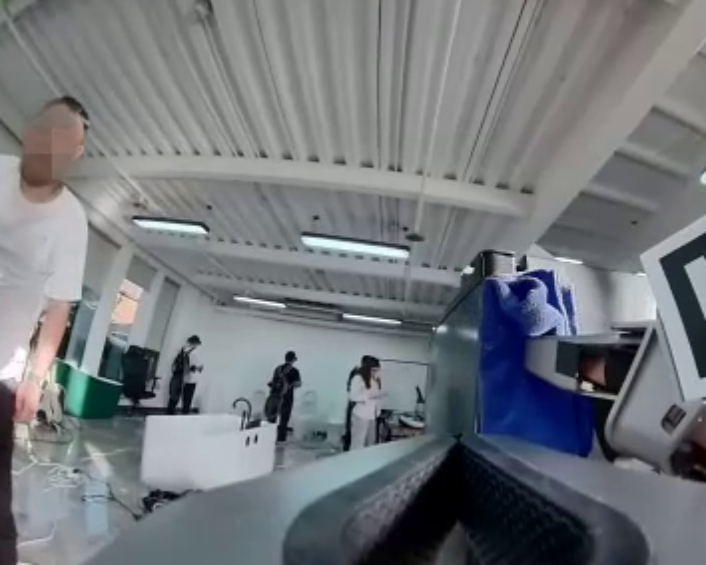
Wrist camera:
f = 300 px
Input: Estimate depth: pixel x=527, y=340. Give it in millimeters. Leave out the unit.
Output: 176
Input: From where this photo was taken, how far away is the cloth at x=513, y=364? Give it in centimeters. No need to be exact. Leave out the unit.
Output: 18
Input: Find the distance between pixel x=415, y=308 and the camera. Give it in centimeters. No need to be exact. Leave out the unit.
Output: 485
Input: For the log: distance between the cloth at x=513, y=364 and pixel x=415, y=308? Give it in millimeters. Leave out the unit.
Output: 4776
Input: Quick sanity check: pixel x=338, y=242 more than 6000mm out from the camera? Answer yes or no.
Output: no
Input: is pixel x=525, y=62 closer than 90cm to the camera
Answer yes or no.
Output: no
